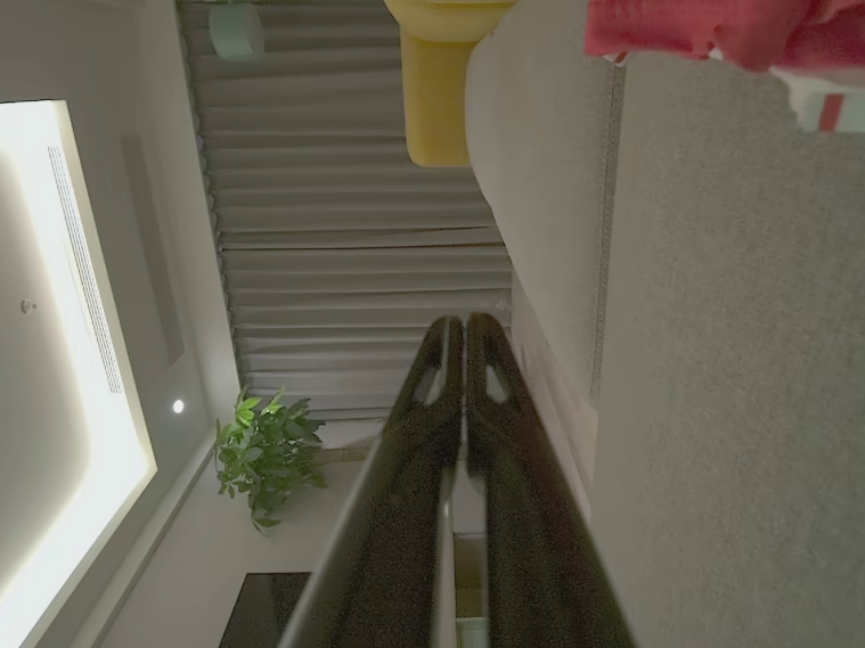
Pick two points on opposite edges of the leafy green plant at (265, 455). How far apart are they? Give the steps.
Real size ≈ 73.9 cm
Endpoints: (221, 492), (311, 419)
Apparent size = sqrt((311 - 221)^2 + (492 - 419)^2) = 116 px
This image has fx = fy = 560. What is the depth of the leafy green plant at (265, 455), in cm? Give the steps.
Distance = focal length * real size / apparent size = 560 * 73.9 / 116 = 356.8 cm
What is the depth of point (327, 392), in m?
4.26
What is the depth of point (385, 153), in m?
3.70
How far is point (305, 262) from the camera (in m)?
3.92
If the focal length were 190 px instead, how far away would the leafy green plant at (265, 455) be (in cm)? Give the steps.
Distance = focal length * real size / apparent size = 190 * 73.9 / 116 = 121.0 cm
